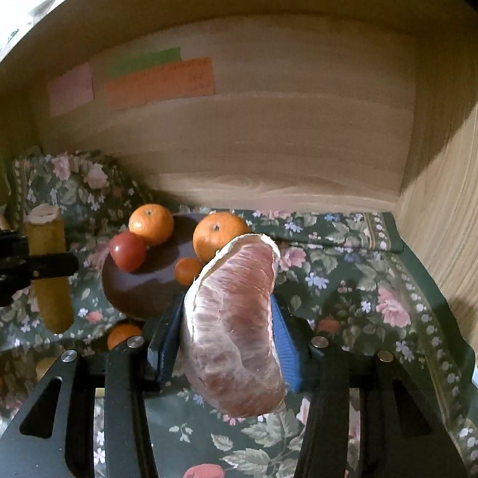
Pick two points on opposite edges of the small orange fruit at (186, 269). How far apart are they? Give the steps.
Physical span ≈ 3.3 cm
Edge pixels: (177, 281), (196, 258)
Span in pixels = √((196 − 177)² + (281 − 258)²) = 30 px
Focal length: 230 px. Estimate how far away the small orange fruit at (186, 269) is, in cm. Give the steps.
Depth = focal length × physical span / span in pixels = 230 × 3.3 / 30 = 25.3 cm
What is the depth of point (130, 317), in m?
0.206
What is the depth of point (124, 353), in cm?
6.7
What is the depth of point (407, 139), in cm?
24.1
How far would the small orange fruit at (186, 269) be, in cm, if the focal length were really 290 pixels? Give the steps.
Depth = focal length × physical span / span in pixels = 290 × 3.3 / 30 = 31.9 cm
